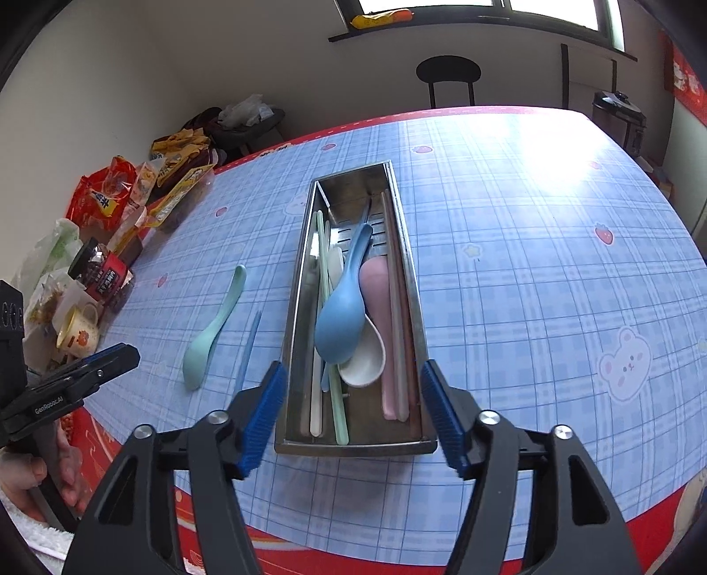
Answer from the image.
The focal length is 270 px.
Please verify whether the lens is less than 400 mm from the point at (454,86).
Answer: no
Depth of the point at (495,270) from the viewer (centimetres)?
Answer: Roughly 21.1 cm.
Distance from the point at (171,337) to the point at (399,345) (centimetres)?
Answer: Estimated: 28.9 cm.
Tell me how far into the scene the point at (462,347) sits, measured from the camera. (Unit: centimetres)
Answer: Roughly 18.6 cm.
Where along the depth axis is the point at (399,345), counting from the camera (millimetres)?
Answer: Depth: 177 mm.
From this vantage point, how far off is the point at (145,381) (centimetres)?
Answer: That's 26.5 cm.
